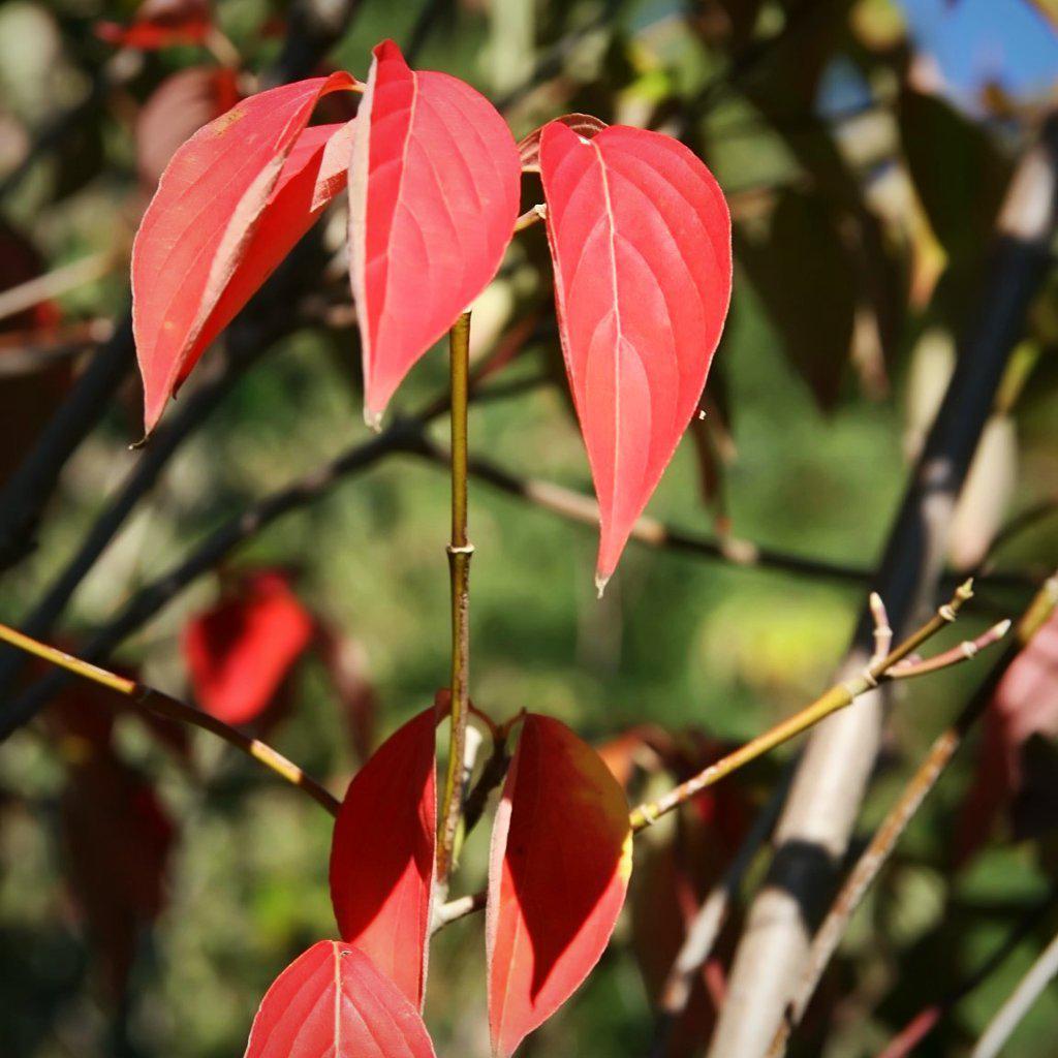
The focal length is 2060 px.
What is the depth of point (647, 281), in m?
0.357
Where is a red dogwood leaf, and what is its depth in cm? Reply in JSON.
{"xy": [634, 303], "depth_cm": 35.4}
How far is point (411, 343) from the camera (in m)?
0.322
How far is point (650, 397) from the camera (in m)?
0.347
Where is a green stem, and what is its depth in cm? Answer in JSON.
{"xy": [458, 604], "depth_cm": 37.6}
